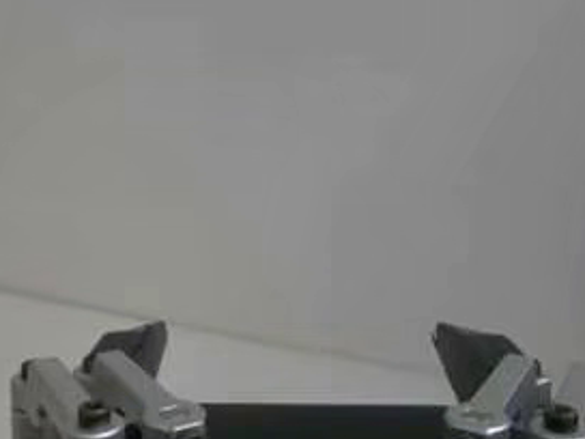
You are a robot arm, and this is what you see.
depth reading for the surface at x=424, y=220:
537 millimeters
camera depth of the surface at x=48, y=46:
562 millimeters
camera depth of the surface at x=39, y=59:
566 millimeters
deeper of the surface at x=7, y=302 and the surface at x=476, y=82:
the surface at x=7, y=302
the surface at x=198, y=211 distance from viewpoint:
568 millimeters
